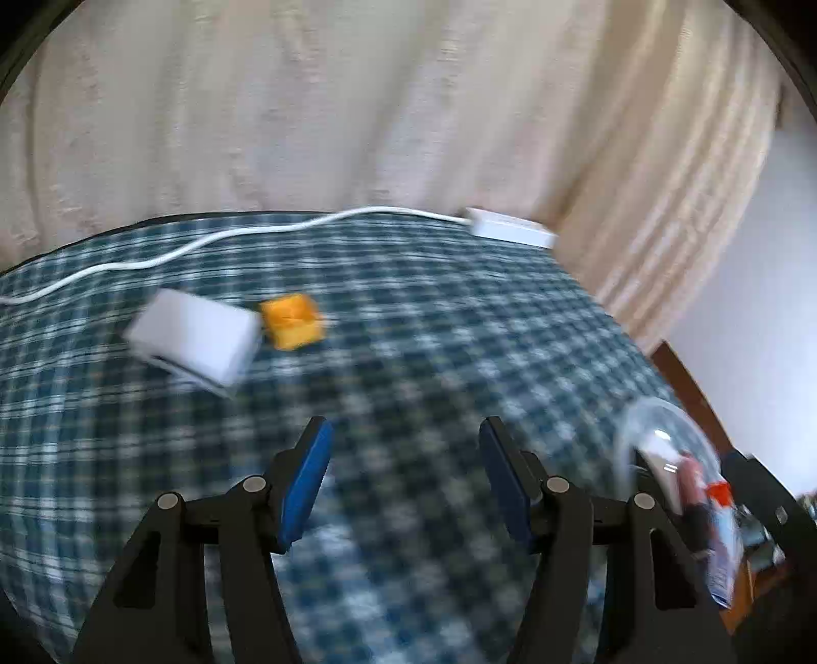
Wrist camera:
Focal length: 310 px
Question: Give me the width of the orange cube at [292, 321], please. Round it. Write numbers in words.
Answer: Four centimetres.

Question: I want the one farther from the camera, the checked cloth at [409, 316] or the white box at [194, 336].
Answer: The checked cloth.

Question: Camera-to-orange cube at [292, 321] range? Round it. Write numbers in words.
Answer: Twenty centimetres.

